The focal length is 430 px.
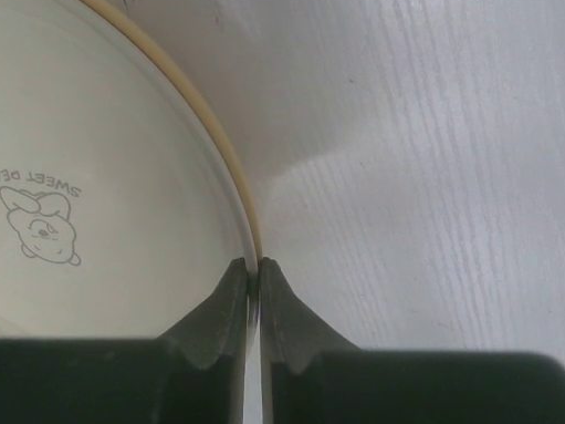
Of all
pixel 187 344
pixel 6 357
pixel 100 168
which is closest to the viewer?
pixel 6 357

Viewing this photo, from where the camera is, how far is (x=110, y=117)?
0.153 metres

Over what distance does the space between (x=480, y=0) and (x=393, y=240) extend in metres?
0.094

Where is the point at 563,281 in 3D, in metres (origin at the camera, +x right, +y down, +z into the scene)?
(0.123, 0.031, 0.195)

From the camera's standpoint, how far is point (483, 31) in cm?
14.2

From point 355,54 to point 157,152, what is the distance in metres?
0.078

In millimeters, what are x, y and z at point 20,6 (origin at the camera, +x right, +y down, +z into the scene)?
(-84, -66, 133)

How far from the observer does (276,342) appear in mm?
79

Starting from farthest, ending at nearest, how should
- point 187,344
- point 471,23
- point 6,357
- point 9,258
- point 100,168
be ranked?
1. point 9,258
2. point 100,168
3. point 471,23
4. point 187,344
5. point 6,357

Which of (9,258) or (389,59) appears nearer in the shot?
(389,59)

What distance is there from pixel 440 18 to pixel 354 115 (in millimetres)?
41

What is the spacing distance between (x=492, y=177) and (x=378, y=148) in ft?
0.149

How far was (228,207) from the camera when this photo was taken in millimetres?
168

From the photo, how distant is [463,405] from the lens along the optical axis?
0.031m

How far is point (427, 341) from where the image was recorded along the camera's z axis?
0.729ft

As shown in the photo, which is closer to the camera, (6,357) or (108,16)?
(6,357)

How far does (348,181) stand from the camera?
0.174 m

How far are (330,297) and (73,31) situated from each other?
0.505ft

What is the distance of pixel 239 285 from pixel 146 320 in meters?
0.110

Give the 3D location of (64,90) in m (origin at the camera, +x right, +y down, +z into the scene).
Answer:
(-0.077, -0.043, 0.148)

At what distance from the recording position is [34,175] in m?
0.169

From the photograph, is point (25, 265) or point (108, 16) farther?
point (25, 265)

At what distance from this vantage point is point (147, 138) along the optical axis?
15.6cm
